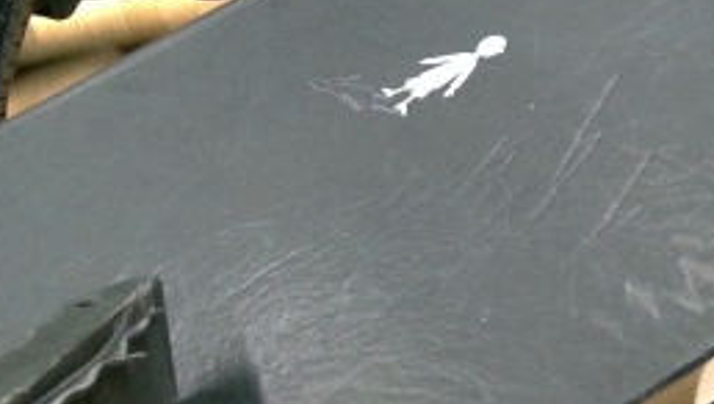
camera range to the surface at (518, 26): 130mm
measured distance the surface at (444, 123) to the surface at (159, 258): 60mm
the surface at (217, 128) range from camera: 144mm
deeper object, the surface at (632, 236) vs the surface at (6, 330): the surface at (6, 330)
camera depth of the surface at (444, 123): 116mm
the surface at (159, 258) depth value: 117mm
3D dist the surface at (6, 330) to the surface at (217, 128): 59mm
